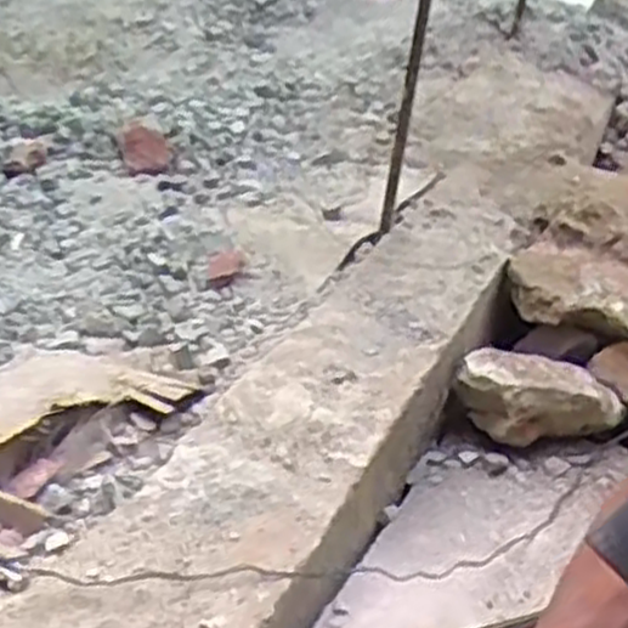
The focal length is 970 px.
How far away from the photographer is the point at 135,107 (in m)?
1.24

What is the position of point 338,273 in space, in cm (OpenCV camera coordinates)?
(2.4, -3.9, 96.4)

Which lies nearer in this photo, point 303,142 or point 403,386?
point 403,386

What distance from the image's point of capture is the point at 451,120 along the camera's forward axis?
125.4 cm

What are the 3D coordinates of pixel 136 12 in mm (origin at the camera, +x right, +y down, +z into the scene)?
(-239, -404, 1323)

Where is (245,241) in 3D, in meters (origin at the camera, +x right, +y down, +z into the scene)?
(-0.071, -0.075, 1.011)

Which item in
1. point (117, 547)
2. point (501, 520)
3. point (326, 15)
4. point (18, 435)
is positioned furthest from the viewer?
point (326, 15)

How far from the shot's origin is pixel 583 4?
1520mm

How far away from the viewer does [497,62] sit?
1.35 meters

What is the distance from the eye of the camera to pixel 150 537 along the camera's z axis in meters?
0.64

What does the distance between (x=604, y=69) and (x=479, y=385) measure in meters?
0.70

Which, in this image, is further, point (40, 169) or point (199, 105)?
point (199, 105)

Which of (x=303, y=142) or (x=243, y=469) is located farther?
(x=303, y=142)

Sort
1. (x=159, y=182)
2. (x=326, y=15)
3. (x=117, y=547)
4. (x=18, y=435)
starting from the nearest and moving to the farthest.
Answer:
(x=117, y=547)
(x=18, y=435)
(x=159, y=182)
(x=326, y=15)

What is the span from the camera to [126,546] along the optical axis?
0.63m

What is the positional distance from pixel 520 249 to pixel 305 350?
308mm

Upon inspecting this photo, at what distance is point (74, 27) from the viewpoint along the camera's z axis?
1329 mm

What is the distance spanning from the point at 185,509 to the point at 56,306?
0.33m

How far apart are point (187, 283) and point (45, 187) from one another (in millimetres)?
253

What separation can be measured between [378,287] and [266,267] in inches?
4.66

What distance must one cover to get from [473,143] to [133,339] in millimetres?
554

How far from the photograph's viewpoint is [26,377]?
79.2 centimetres

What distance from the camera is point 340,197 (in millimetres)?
1088
